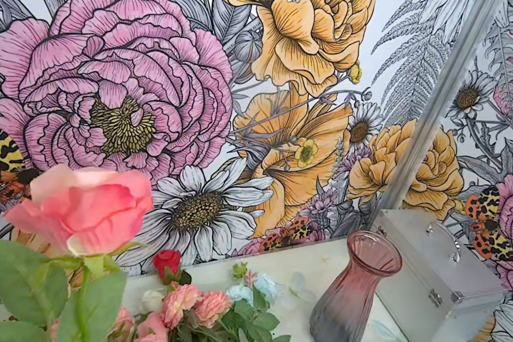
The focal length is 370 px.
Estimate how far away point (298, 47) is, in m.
0.651
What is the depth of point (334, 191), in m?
0.922
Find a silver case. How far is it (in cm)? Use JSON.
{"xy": [444, 295], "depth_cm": 70.6}
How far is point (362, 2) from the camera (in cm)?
66.8
